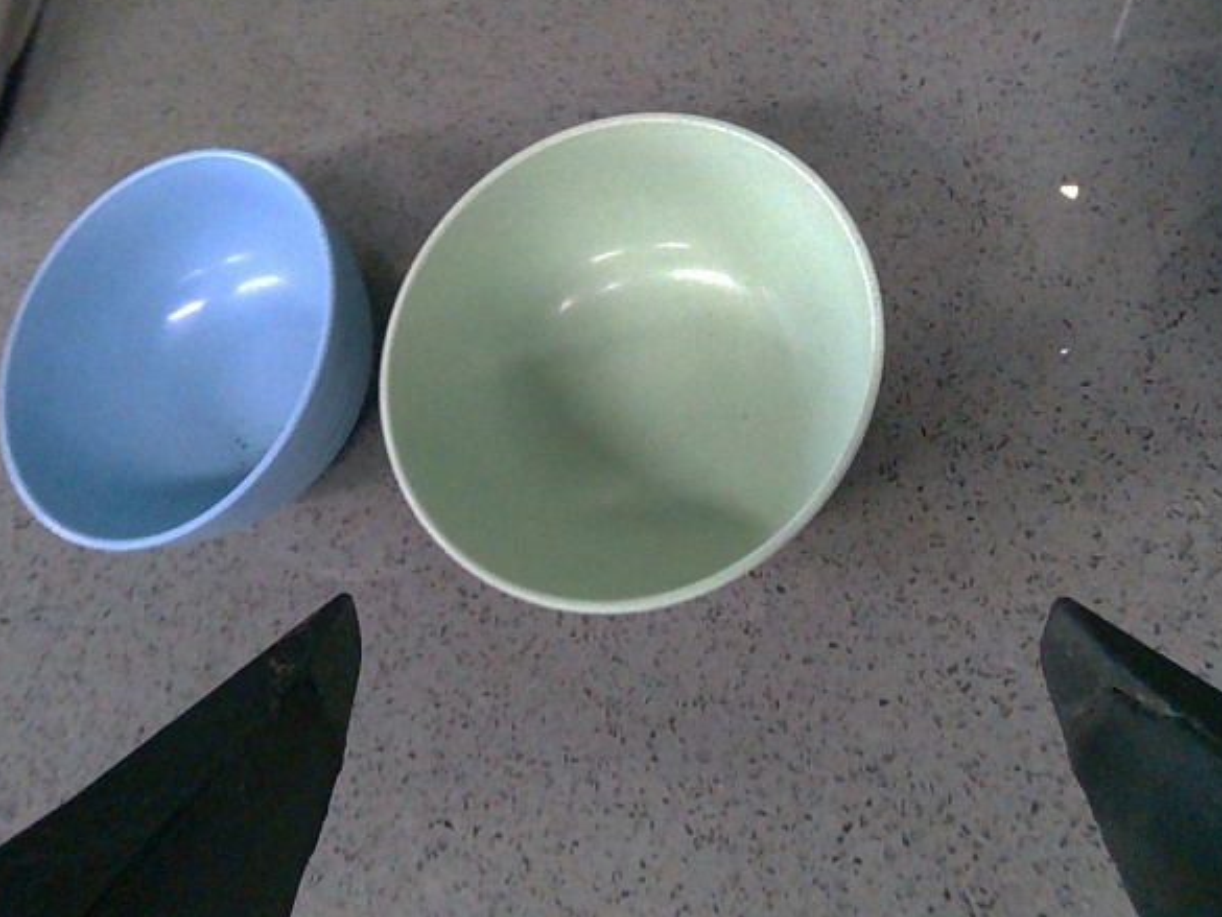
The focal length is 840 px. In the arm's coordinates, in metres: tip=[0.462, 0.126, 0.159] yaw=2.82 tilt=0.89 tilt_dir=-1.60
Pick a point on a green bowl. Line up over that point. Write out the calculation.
Green bowl: at (638, 337)
Where the gripper would land: (814, 665)
Error right in the image ≈ -0.047 m
Error up in the image ≈ 0.099 m
Image right, in the arm's axes = (cos(yaw), sin(yaw)) = (cos(2.82), sin(2.82)) = (-0.949, 0.316)
Image up, in the arm's axes = (-sin(yaw), cos(yaw)) = (-0.316, -0.949)
Move = error right × image right + error up × image up = -0.047 × (-0.949, 0.316) + 0.099 × (-0.316, -0.949) = (0.013, -0.109) m
New position = tip + move = (0.462, 0.126) + (0.013, -0.109) = (0.475, 0.017) m
Distance to move = √(0.013² + (-0.109)²) = 0.110 m
Lined up to begin with (within 0.02 m)? 0.110 ≥ 0.02, so no
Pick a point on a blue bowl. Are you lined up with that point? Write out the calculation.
Blue bowl: at (186, 366)
Where the gripper would land: (814, 665)
Error right in the image ≈ -0.224 m
Error up in the image ≈ 0.108 m
Image right, in the arm's axes = (cos(yaw), sin(yaw)) = (cos(2.82), sin(2.82)) = (-0.949, 0.316)
Image up, in the arm's axes = (-sin(yaw), cos(yaw)) = (-0.316, -0.949)
Move = error right × image right + error up × image up = -0.224 × (-0.949, 0.316) + 0.108 × (-0.316, -0.949) = (0.178, -0.173) m
New position = tip + move = (0.462, 0.126) + (0.178, -0.173) = (0.640, -0.047) m
Distance to move = √(0.178² + (-0.173)²) = 0.248 m
Lined up (within 0.02 m)? 0.248 ≥ 0.02, so no
